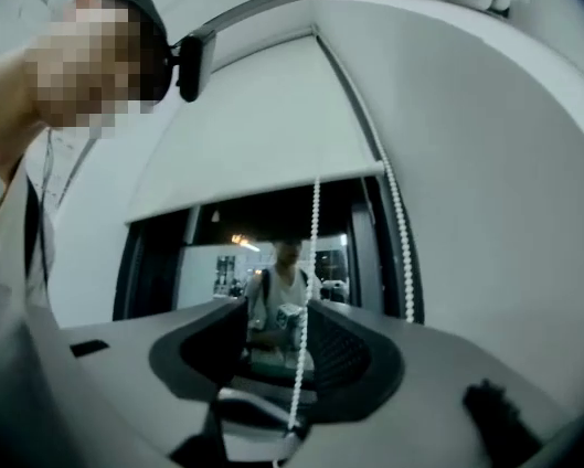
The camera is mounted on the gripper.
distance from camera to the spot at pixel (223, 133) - 38.4 cm
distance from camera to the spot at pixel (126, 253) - 40.1 cm
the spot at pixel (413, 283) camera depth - 20.7 cm
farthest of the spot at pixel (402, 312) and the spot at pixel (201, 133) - the spot at pixel (201, 133)
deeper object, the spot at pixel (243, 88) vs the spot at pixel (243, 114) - the spot at pixel (243, 88)
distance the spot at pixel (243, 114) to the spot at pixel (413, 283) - 54.4 cm
